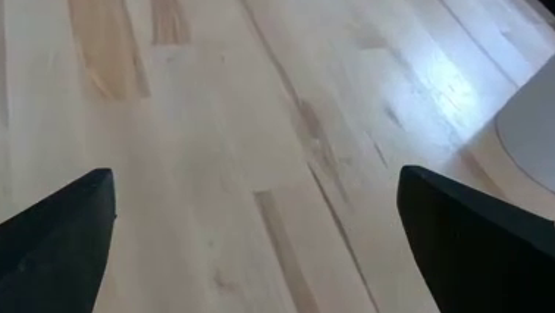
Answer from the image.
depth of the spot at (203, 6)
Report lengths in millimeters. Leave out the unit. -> 367
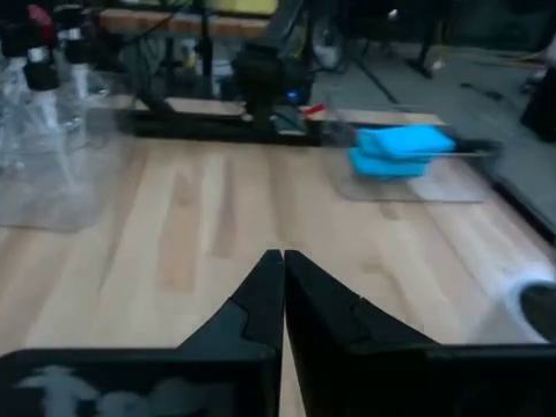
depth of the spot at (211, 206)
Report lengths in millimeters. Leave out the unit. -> 478
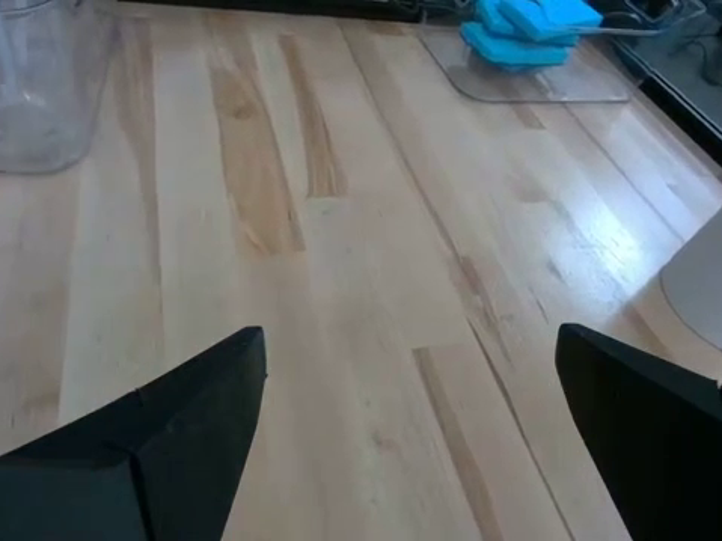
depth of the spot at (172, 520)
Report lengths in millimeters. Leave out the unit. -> 66
